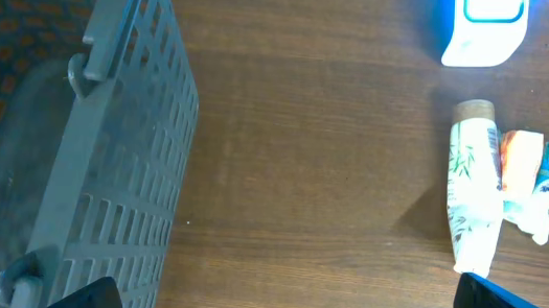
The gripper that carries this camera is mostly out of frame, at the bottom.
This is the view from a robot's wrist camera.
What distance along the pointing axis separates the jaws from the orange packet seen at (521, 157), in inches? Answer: 10.3 inches
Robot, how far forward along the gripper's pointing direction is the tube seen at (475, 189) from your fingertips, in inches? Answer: 10.7 inches
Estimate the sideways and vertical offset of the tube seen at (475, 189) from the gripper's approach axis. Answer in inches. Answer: right: 8.4 inches, down: 4.5 inches
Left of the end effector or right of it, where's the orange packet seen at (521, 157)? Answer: right
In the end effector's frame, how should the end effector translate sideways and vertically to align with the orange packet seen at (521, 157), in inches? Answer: right: 9.8 inches, down: 2.8 inches
